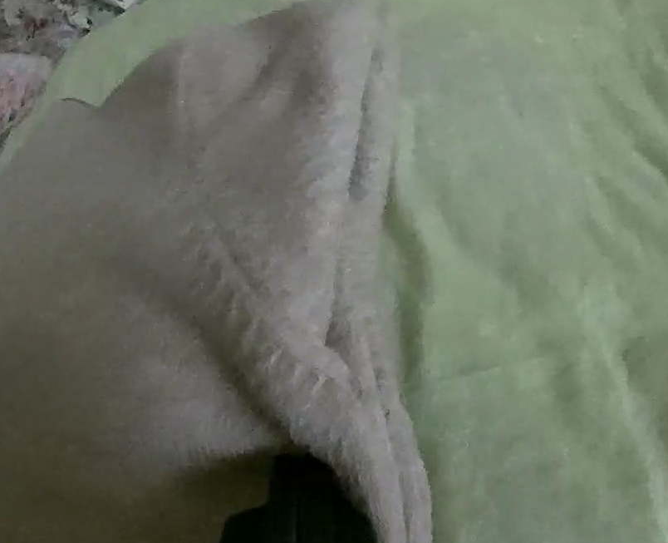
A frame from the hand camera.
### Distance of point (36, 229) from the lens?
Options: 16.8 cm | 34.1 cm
16.8 cm

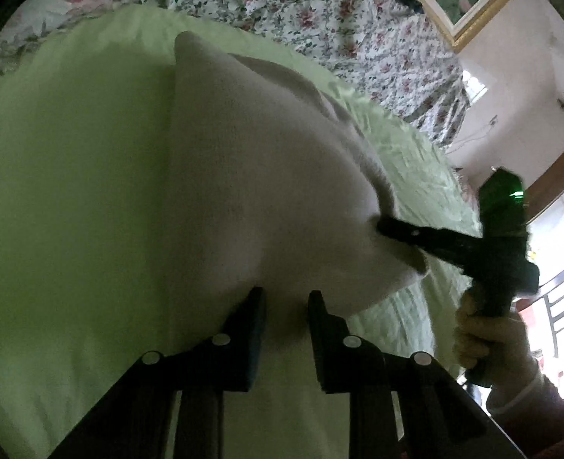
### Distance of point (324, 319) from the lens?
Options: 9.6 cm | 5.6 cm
9.6 cm

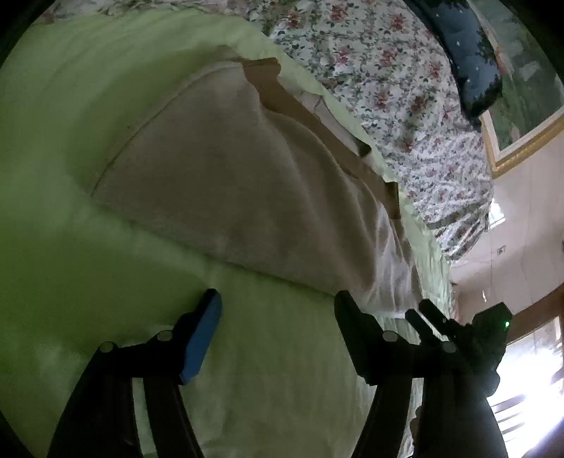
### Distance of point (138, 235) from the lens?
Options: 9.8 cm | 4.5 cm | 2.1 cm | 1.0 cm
9.8 cm

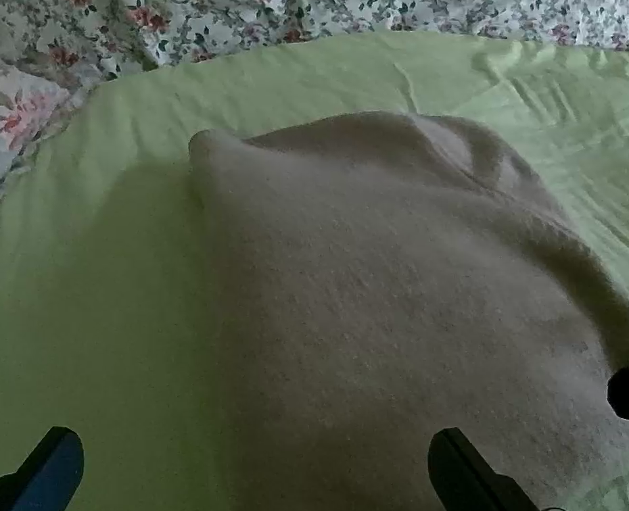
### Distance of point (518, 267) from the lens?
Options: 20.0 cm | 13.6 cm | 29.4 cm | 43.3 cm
20.0 cm

